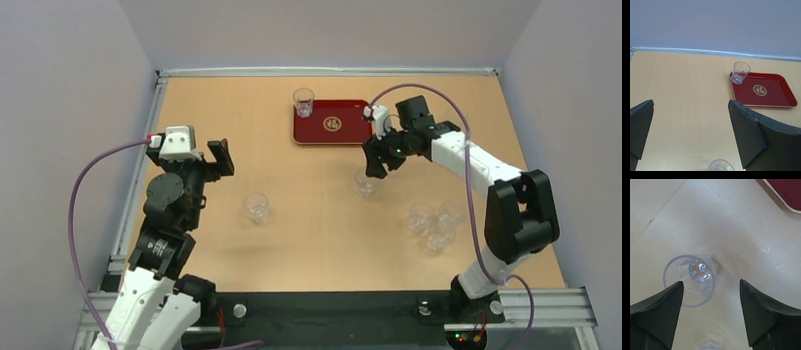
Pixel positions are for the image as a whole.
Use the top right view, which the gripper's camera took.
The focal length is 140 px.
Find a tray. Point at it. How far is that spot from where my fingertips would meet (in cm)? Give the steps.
Where the fingertips would meet: at (690, 102), depth ≈ 14.9 cm
Tray: at (775, 95), depth ≈ 53.8 cm
Ahead = object depth - fingertip depth = 53.8 - 14.9 = 38.9 cm
Right of the fingertips ≈ 31.5 cm
Down from the fingertips ≈ 1.5 cm
Straight-line distance = sqrt(ahead^2 + right^2 + down^2) = sqrt(38.9^2 + 31.5^2 + 1.5^2) = 50.1 cm
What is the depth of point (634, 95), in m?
0.49
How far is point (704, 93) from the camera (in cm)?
51.7
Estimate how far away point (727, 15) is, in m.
0.56
